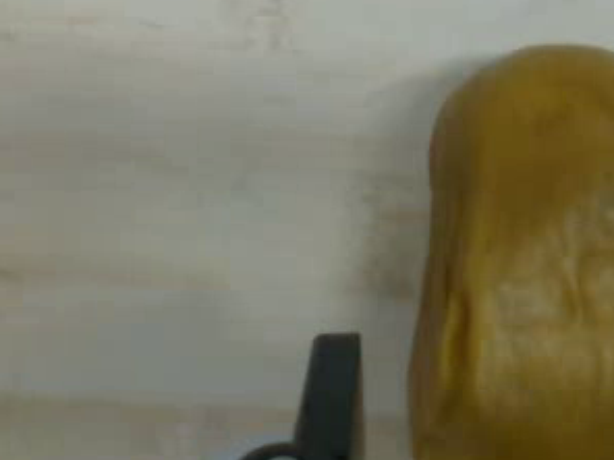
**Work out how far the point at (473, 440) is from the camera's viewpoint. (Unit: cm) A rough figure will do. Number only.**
21

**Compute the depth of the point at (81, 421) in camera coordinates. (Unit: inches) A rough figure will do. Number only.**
10

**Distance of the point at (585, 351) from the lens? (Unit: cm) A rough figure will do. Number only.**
20

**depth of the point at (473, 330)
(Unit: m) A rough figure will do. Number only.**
0.20

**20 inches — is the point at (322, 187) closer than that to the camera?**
yes

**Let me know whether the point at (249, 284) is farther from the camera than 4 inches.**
yes

